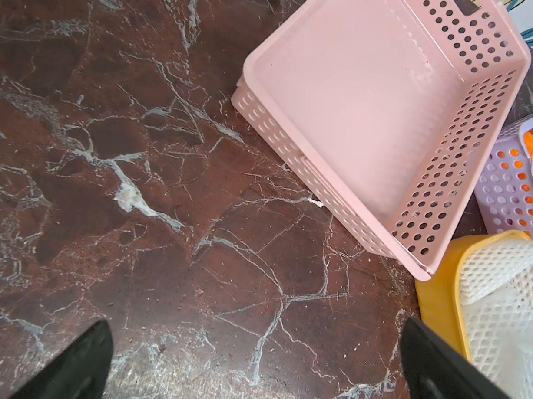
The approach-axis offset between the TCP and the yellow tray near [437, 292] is 7 in.
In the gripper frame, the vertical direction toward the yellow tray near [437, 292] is down.
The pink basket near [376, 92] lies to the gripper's right.
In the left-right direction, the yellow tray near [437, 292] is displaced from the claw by 8 in to the right.
